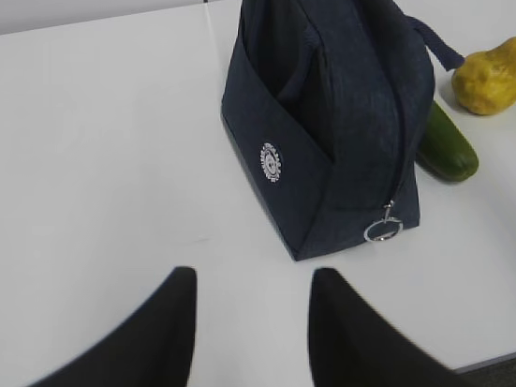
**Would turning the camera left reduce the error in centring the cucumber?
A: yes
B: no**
B

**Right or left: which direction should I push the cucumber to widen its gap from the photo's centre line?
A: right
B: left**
A

